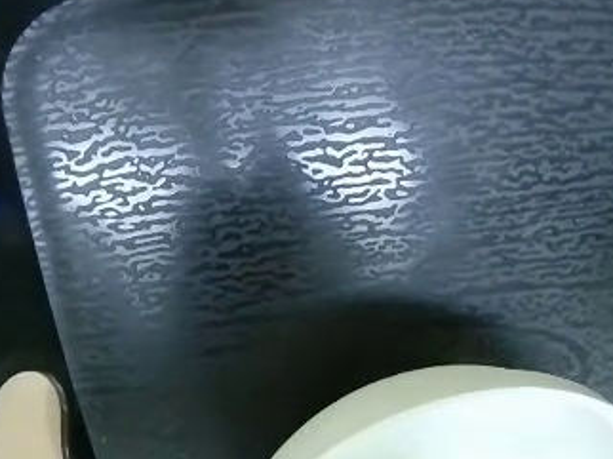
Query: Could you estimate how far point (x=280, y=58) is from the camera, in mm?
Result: 158 millimeters or so.
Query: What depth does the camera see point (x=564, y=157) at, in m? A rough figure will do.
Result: The camera is 0.17 meters from point (x=564, y=157).
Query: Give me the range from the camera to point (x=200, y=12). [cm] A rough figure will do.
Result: About 15 centimeters from the camera.
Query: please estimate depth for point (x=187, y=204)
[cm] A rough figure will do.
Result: 16 centimeters or so.
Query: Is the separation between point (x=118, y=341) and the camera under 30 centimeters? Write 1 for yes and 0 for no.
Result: 1
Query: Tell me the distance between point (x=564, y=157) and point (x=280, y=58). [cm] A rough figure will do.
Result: Approximately 8 centimeters.
